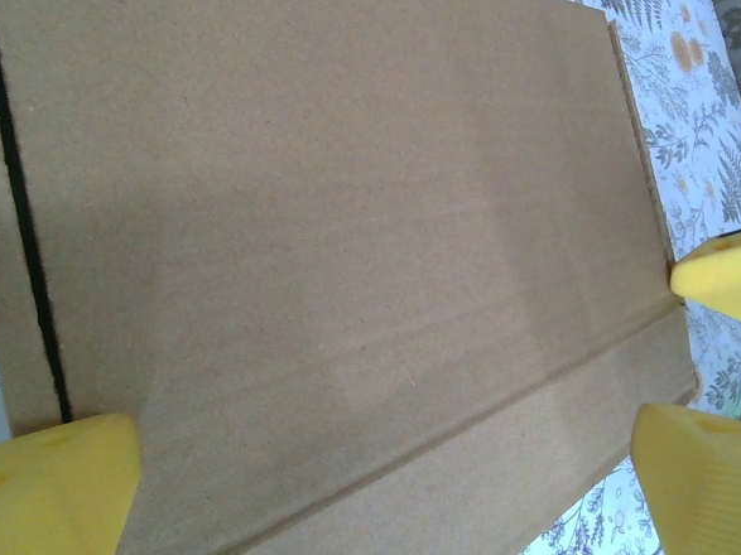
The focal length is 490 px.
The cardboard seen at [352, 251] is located 5.8 centimetres from the end effector's fingertips.
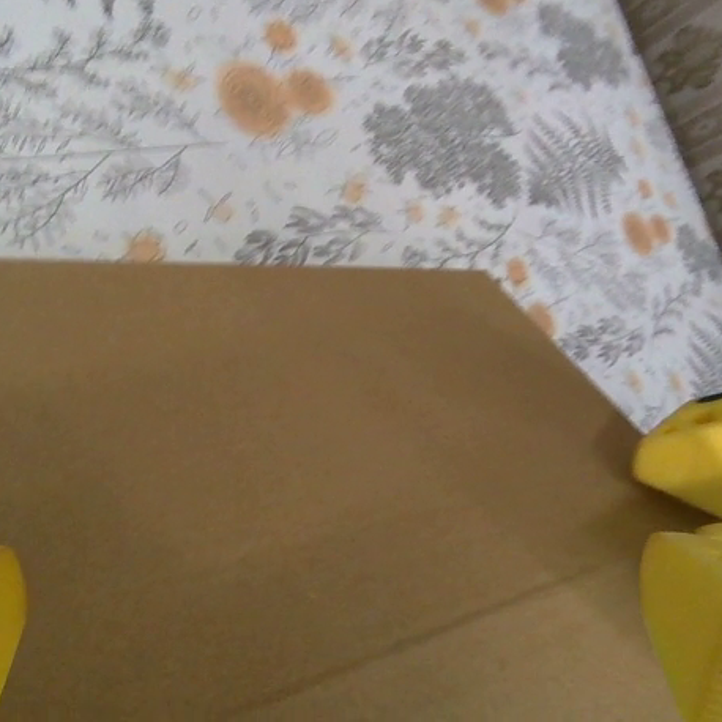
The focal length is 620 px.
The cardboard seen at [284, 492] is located 8.6 centimetres from the end effector's fingertips.
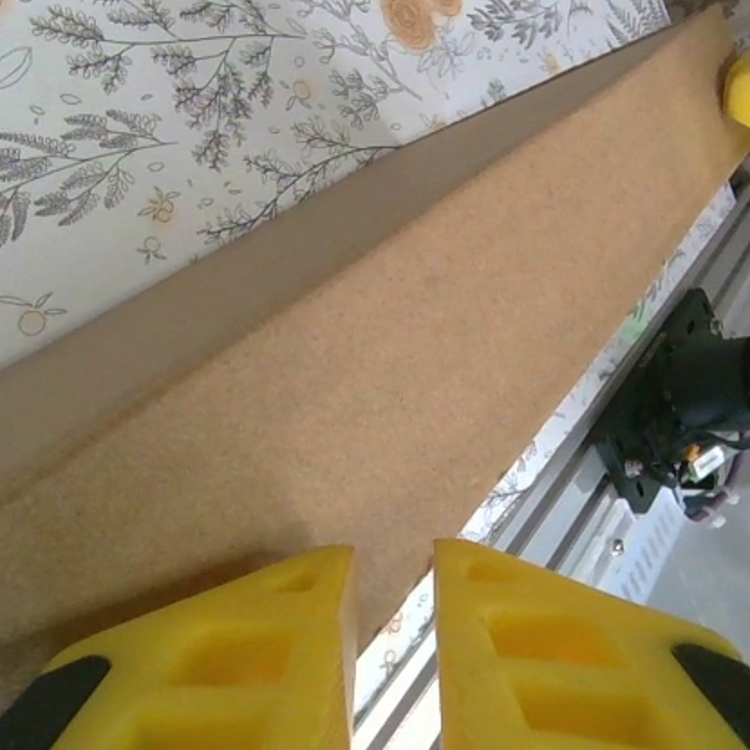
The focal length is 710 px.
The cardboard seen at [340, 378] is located 3.0 centimetres from the end effector's fingertips.
